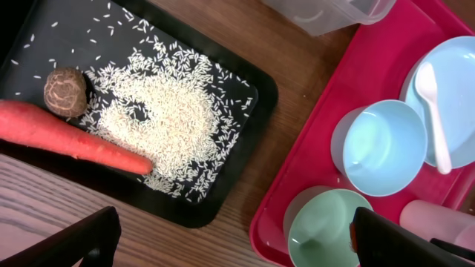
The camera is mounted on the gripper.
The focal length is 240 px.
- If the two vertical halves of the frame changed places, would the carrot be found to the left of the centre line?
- no
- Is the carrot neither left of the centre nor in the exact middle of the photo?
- no
